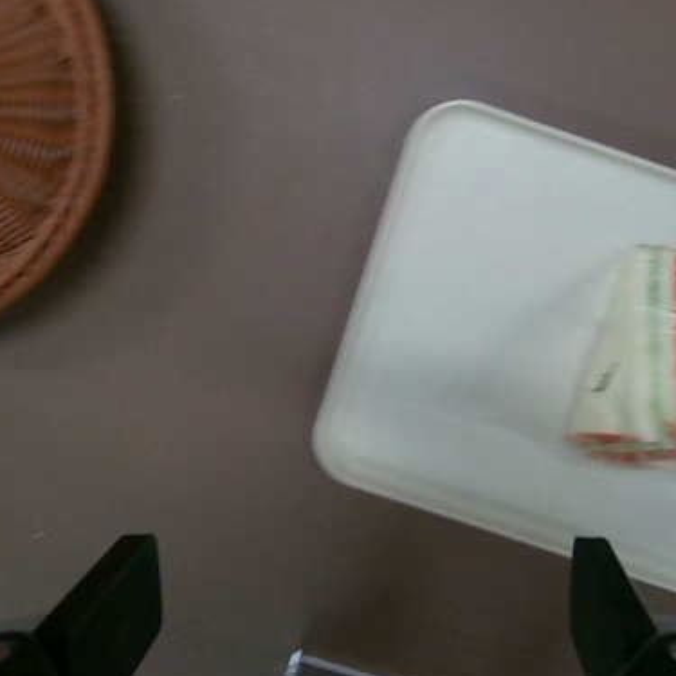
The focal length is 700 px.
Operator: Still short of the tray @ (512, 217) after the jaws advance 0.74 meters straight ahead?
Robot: No
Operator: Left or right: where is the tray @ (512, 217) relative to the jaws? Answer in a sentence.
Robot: Relative to the end effector, the tray @ (512, 217) falls on the right.
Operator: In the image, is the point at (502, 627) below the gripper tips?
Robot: Yes.
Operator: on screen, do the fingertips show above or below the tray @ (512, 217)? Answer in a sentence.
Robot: In the image, the fingertips are below the tray @ (512, 217).
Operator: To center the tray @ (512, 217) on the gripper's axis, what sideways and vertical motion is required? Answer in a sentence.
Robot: It's 0.072 meters to the right and 0.070 meters up in the gripper's frame.
